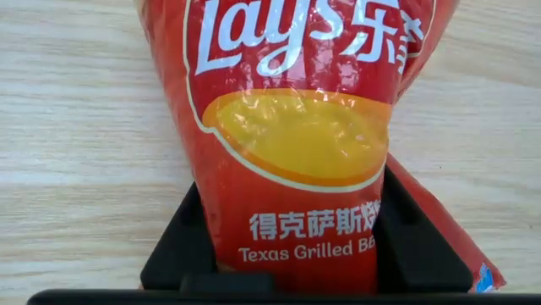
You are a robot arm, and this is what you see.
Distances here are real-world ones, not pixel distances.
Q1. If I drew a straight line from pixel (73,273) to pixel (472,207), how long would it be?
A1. They're about 242 mm apart.

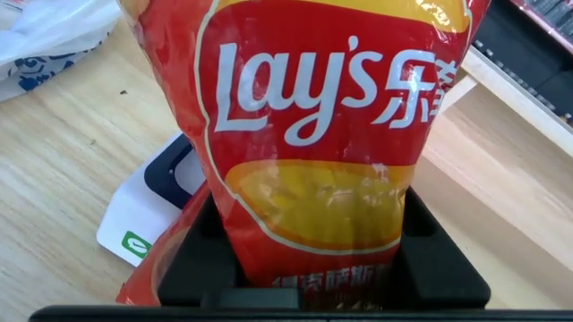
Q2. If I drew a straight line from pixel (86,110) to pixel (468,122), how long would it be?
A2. They're about 525 mm apart.

